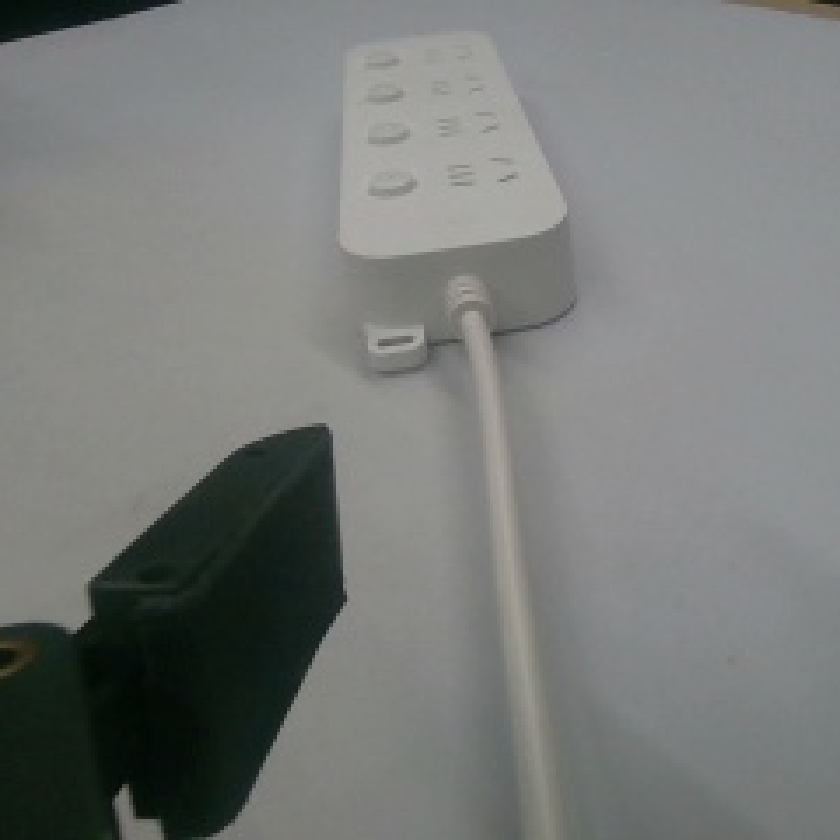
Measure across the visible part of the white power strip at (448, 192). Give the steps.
True size ≈ 6.4 cm
Edge pixels: (342, 216), (547, 171)
Apparent size = sqrt((547 - 342)^2 + (216 - 171)^2) = 210 px
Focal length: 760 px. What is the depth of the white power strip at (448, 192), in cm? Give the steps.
Distance = focal length * true size / apparent size = 760 * 6.4 / 210 = 23.2 cm
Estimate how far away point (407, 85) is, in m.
0.305
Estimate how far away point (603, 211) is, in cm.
28.1
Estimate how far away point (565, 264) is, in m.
0.220
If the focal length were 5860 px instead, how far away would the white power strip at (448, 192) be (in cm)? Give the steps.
Distance = focal length * true size / apparent size = 5860 * 6.4 / 210 = 178.6 cm
